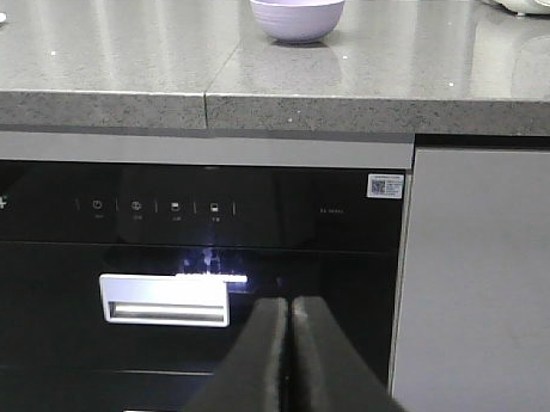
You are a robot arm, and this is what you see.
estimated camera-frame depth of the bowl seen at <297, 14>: 76.9 cm
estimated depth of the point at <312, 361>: 9.2 cm
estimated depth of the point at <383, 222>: 68.5 cm
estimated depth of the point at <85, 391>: 85.7 cm
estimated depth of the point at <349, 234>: 69.7 cm
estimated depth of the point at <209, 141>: 65.4 cm
